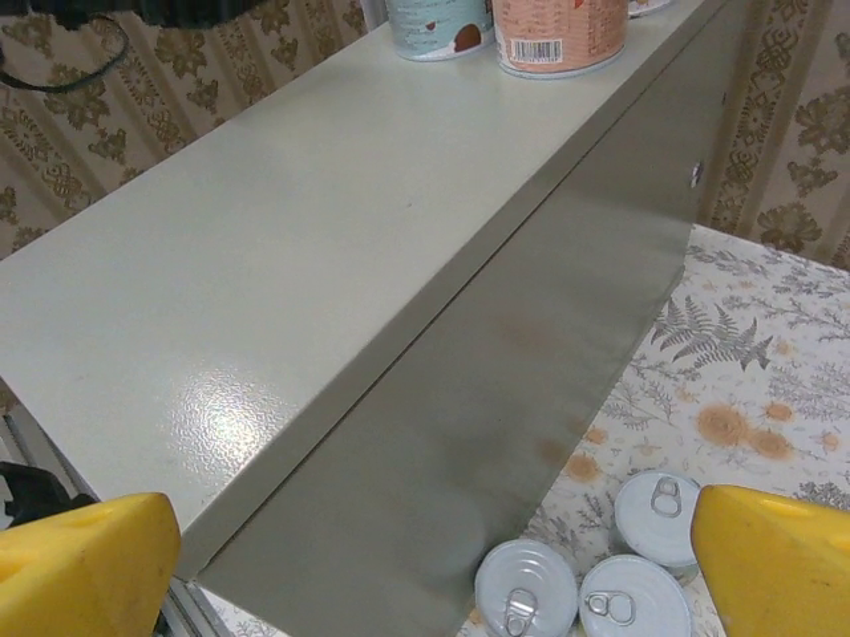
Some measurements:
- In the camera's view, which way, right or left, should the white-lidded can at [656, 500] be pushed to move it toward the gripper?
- Left.
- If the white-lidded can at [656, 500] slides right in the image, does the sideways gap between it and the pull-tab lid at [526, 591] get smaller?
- No.
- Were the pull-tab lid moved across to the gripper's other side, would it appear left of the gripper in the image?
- Yes.
